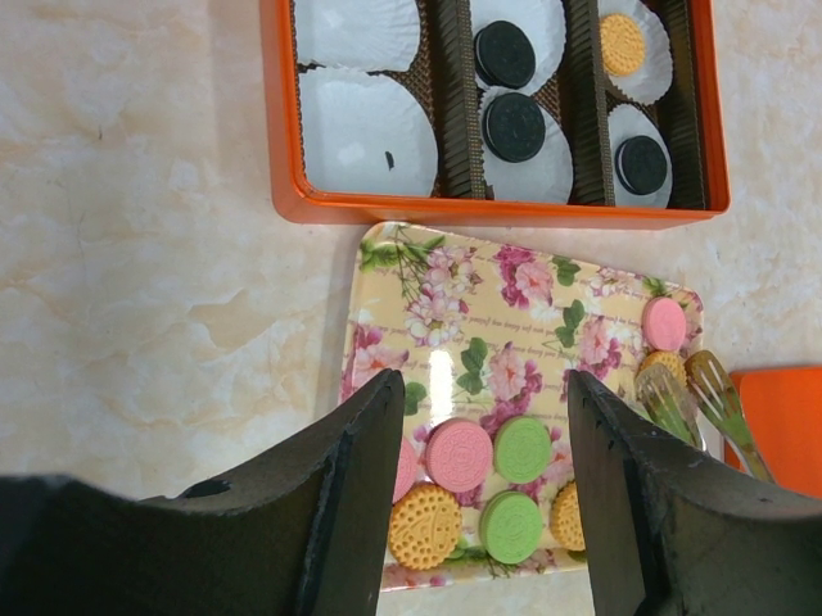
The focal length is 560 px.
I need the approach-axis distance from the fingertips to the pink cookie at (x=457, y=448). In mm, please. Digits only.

76

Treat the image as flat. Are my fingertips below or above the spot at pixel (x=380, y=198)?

below

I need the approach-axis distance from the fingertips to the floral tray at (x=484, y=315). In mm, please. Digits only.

154

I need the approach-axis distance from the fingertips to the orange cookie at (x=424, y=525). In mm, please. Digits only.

33

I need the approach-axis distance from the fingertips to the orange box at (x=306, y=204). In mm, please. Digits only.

138

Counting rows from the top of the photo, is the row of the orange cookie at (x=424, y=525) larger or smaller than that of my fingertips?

larger

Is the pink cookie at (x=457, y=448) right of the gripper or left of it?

left

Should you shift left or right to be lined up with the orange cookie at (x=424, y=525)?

left

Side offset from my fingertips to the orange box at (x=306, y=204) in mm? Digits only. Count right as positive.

-90

